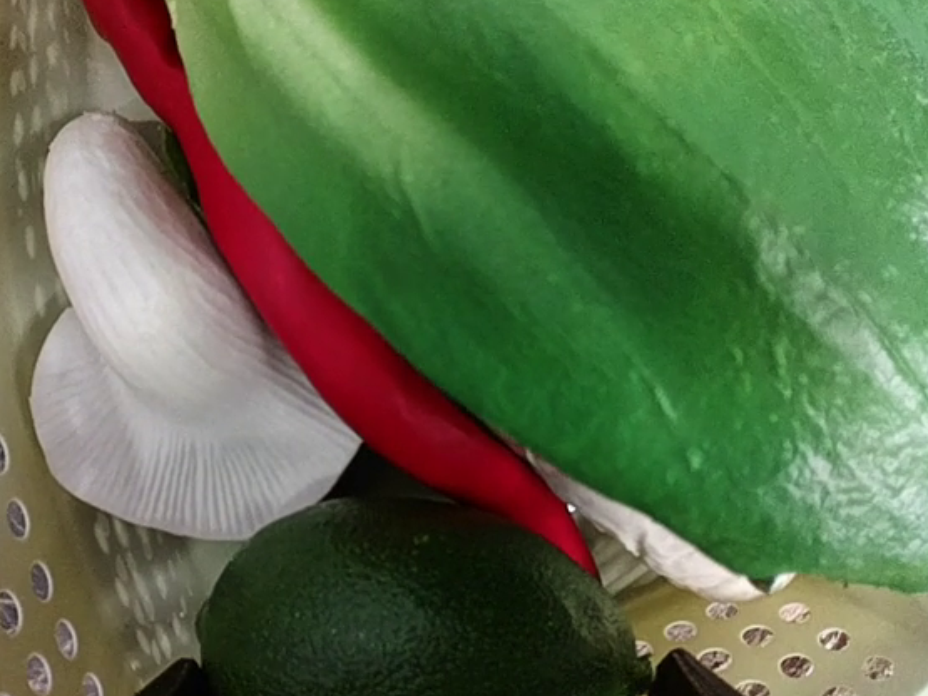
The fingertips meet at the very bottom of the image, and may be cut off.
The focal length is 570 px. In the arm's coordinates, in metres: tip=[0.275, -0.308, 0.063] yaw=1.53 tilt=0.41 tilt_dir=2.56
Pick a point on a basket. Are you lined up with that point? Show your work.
Basket: pixel (42, 608)
Spot straight below the gripper: (434, 693)
Error right in the image: about -0.079 m
Error up in the image: about 0.009 m
Image right, in the arm's axes = (cos(yaw), sin(yaw)) = (cos(1.53), sin(1.53)) = (0.041, 0.999)
Image up, in the arm's axes = (-sin(yaw), cos(yaw)) = (-0.999, 0.041)
Move = error right * image right + error up * image up = -0.079 * (0.041, 0.999) + 0.009 * (-0.999, 0.041) = (-0.012, -0.079) m
Goal = tip + move = (0.275, -0.308) + (-0.012, -0.079) = (0.263, -0.387) m
Distance to move = sqrt((-0.012)^2 + (-0.079)^2) = 0.080 m
Lined up (within 0.02 m)? 0.080 >= 0.02, so no
